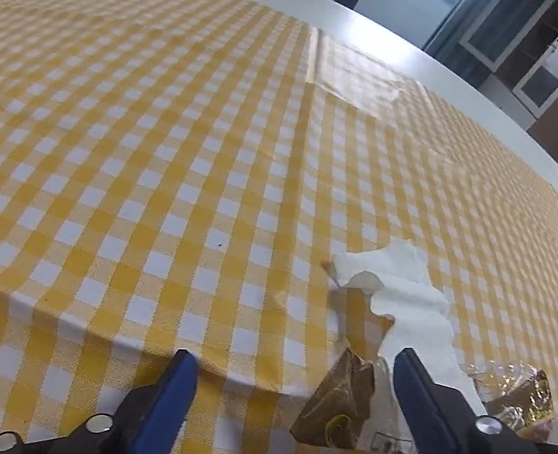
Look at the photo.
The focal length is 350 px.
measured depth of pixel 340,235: 19.6 centimeters.
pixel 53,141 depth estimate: 15.6 centimeters.
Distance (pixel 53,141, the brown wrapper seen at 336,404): 18.4 centimeters.
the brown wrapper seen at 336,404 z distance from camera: 11.0 centimeters.
